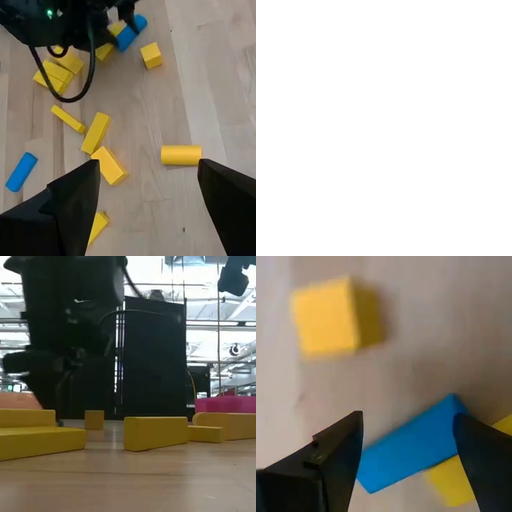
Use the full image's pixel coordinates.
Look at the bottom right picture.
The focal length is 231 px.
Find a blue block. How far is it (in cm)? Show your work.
Pixel: (410, 447)
Endpoints: (400, 426), (427, 468)
Size in the image = sqrt((427 - 400)^2 + (468 - 426)^2) = 50 px
Physical size ≈ 2.5 cm
Depth = focal length * physical size / size in the image = 231 * 2.5 / 50 = 11.6 cm
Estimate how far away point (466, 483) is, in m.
0.110
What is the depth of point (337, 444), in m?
0.073
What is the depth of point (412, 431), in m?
0.116
